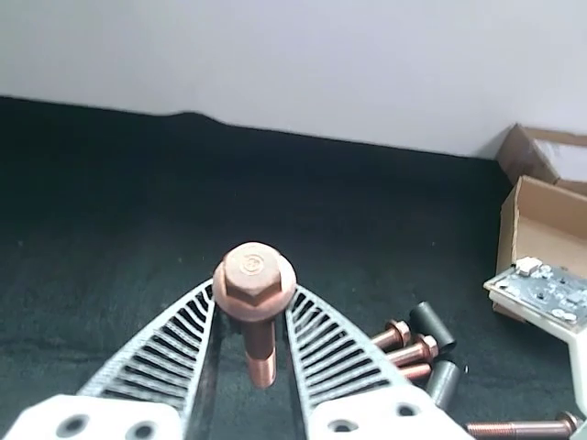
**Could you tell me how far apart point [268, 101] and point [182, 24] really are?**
11.8 cm.

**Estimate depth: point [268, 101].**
47.1 cm.

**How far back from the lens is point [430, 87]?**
47.6 cm.

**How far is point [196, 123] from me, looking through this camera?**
49.3 cm.

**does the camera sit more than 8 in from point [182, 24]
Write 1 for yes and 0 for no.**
1

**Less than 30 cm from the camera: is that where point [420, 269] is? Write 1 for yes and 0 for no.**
0

